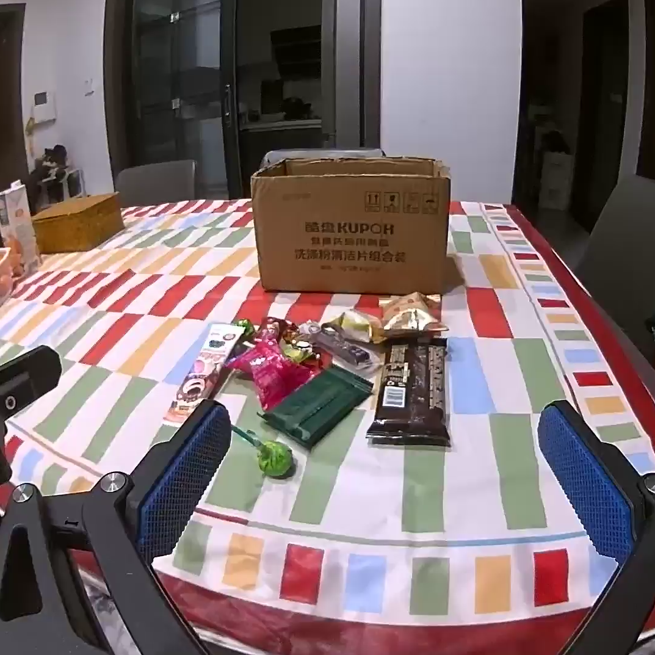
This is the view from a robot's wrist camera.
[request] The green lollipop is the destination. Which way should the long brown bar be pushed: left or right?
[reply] left
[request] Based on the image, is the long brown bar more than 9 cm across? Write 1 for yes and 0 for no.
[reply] 0
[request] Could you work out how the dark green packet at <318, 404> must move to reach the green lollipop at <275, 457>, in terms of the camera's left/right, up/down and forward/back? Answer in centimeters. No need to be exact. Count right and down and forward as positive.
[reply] [-2, +2, -6]
